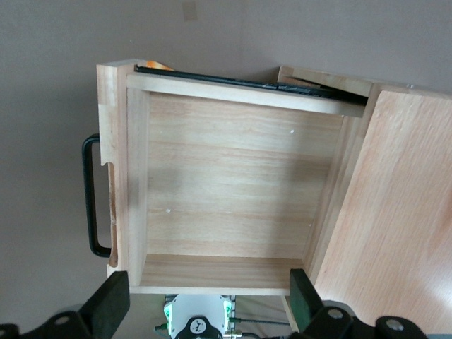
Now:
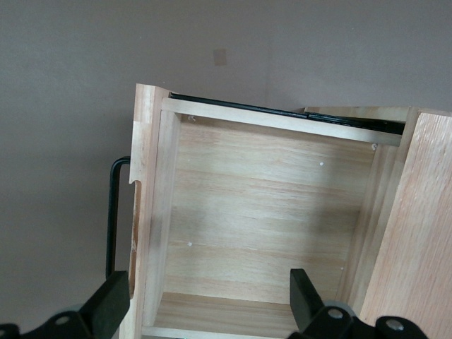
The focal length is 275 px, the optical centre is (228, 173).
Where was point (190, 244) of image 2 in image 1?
[168, 210]
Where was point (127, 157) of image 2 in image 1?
[97, 136]
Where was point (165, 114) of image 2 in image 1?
[132, 92]
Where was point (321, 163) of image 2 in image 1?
[292, 131]
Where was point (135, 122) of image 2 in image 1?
[101, 105]
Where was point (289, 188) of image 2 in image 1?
[262, 156]
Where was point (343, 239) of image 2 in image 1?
[312, 200]
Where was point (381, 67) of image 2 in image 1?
[358, 21]
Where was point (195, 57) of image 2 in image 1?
[163, 11]
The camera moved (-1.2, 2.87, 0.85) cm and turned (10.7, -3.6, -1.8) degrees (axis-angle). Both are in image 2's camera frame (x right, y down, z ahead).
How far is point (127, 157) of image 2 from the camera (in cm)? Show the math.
Match in image 1: (97, 136)
Lens distortion: small
Without the rotation = (97, 136) rotated by (-10.7, 3.6, 1.8) degrees = (119, 184)
Disparity in y = 184 - 157 = 27 px
Pixels from centre = 184 - 173 = 11 px
Depth = (focal length * move down - pixels from centre * move ahead) / disparity = (275 * 2.87 - 11 * 0.85) / 27 = (789.25 - 9.35) / 27 = 779.9 / 27 = 28.9 cm
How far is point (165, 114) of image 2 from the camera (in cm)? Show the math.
Match in image 1: (132, 92)
Lens distortion: small
Without the rotation = (132, 92) rotated by (-10.7, 3.6, 1.8) degrees = (156, 144)
Disparity in y = 144 - 114 = 30 px
Pixels from centre = 144 - 173 = -29 px
Depth = (focal length * move down - pixels from centre * move ahead) / disparity = (275 * 2.87 - (-29) * 0.85) / 30 = (789.25 - (-24.65)) / 30 = 813.9 / 30 = 27.1 cm
